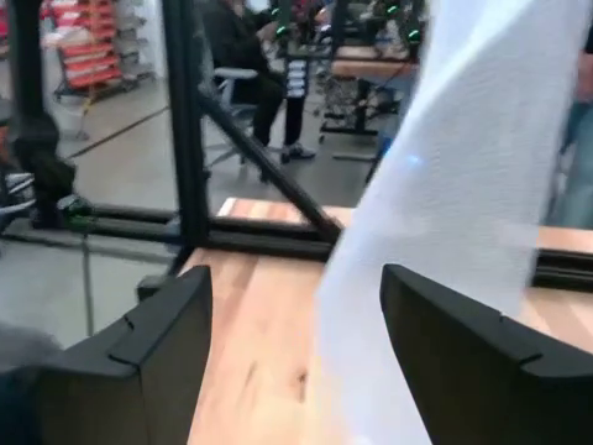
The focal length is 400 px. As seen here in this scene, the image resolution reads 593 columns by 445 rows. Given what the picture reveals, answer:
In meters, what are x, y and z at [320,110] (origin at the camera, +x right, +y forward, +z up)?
(0.202, 3.521, 0.978)

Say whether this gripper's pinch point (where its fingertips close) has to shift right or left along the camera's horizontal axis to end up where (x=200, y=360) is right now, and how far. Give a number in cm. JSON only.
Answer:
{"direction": "left", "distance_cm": 2.2}

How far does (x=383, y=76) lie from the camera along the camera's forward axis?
1806 mm

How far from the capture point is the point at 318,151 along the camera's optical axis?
304.9cm

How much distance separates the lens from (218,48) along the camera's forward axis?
7.405 feet

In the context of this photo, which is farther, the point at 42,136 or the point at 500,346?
the point at 42,136

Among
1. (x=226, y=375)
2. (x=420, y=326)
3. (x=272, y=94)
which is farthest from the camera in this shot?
(x=272, y=94)

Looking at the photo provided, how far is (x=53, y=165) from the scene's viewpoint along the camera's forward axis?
0.563 m

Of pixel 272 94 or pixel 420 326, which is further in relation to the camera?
pixel 272 94

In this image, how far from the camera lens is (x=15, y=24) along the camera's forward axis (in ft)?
1.672

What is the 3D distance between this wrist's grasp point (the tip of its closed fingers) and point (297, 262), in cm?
45.7

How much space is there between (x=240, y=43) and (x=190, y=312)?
243.0cm

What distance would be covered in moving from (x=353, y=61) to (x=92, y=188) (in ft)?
5.435

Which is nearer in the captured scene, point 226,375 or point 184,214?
point 226,375

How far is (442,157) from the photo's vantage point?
14.9 centimetres

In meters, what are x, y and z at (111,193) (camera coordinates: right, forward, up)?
(-1.095, 2.277, 0.172)

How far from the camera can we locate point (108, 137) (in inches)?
125.34

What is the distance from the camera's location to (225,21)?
2.239m

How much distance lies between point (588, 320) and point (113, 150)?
304.5 cm

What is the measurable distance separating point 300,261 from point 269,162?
14.7 cm

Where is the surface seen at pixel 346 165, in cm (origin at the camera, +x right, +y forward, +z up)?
(34.3, 285.0, 40.4)

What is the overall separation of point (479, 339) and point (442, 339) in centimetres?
1.1

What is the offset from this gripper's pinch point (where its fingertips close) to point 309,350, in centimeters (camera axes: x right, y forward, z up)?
(1.2, 31.1, -11.6)

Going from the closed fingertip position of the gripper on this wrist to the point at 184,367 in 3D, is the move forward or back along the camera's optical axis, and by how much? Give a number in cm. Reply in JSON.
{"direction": "back", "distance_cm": 3.3}

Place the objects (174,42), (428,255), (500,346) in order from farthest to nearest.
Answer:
(174,42)
(428,255)
(500,346)

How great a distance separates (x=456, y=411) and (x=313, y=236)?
522mm

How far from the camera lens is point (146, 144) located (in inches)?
119.99
